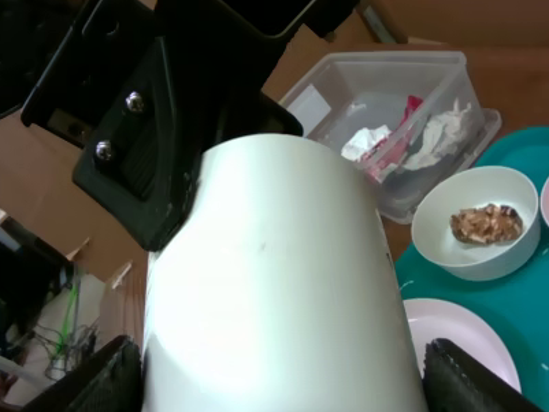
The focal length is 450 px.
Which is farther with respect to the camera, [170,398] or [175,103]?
[175,103]

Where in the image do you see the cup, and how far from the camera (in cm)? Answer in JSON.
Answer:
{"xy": [274, 270], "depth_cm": 9.2}

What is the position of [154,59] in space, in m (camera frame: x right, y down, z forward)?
(-0.040, -0.048, 0.146)

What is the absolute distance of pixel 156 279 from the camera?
10.7 centimetres

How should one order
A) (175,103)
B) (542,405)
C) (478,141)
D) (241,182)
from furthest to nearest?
(478,141) > (542,405) > (175,103) > (241,182)

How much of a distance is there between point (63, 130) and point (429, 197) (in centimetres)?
37.7

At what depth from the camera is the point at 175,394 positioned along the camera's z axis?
0.267ft

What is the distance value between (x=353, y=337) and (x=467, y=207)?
0.41 meters

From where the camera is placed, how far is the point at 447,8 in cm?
68.4

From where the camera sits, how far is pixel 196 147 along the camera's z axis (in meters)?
0.13

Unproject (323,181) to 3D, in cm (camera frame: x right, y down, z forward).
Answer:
(1.3, -0.6, 11.3)

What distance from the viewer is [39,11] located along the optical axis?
204 mm

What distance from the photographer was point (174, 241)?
10.9 centimetres

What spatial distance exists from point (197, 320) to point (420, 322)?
1.239 ft

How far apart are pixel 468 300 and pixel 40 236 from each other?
78.1 cm

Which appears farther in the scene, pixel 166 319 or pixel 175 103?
pixel 175 103

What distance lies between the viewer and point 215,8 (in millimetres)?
158

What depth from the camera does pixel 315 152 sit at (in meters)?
0.12
